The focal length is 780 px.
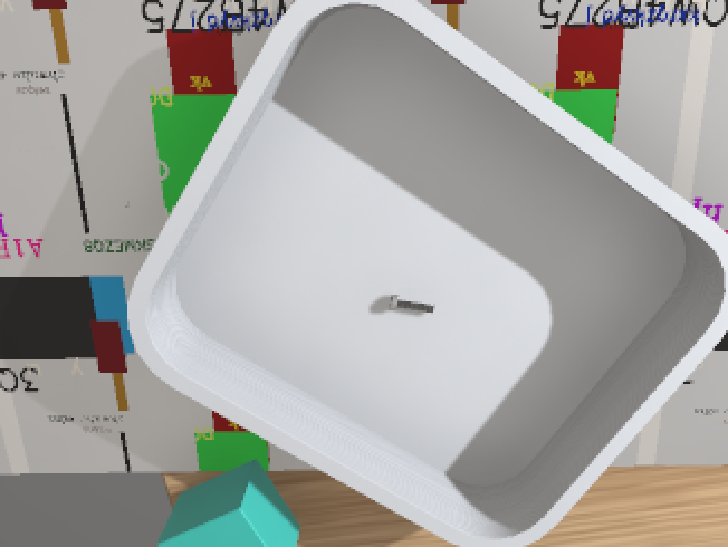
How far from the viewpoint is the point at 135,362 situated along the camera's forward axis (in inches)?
15.07

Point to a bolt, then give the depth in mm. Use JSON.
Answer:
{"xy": [409, 304], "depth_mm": 361}

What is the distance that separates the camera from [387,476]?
0.353 metres

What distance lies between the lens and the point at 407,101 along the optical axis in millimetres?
340

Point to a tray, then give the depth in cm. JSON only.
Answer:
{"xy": [449, 233], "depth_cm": 35.5}

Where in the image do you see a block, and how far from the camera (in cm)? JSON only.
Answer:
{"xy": [231, 536], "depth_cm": 35.6}

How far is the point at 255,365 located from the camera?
376 mm

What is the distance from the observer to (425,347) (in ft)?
1.219
